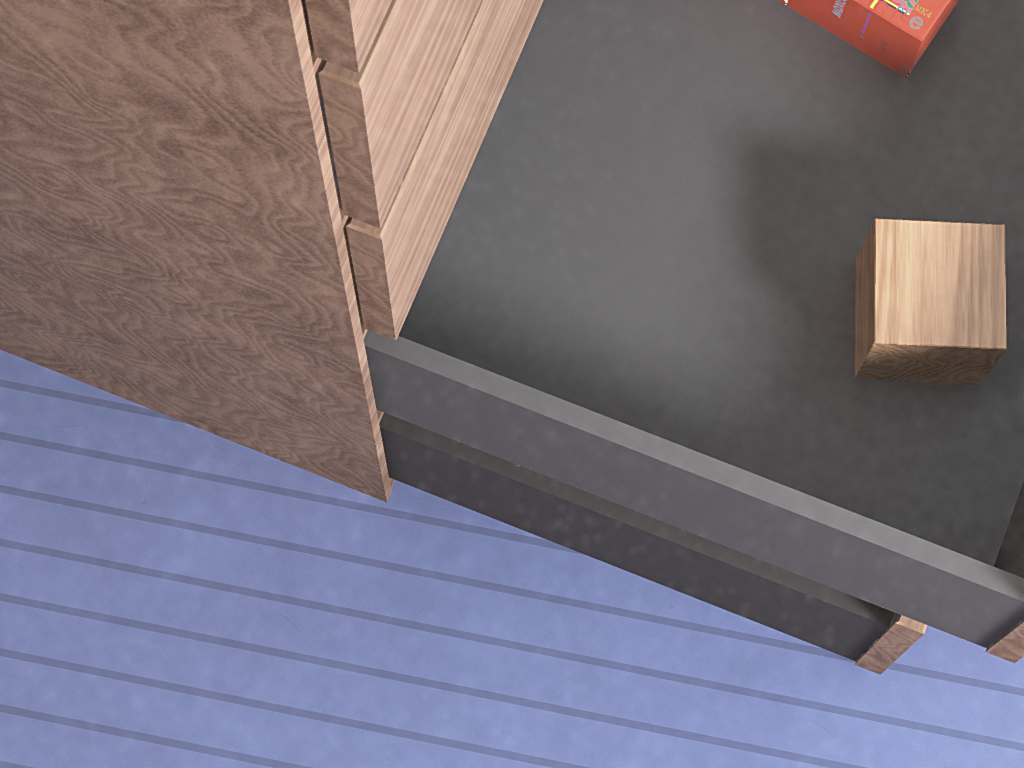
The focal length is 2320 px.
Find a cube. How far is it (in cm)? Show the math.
Position in the image: (930, 301)
Edges: (926, 381), (934, 221)
Span in the image = sqrt((934 - 926)^2 + (381 - 221)^2) = 160 px
Real span ≈ 6.7 cm
Distance = focal length * real span / span in the image = 2320 * 6.7 / 160 = 97.2 cm
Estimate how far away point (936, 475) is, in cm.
92.4
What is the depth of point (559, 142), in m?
0.961
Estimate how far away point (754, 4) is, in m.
0.979
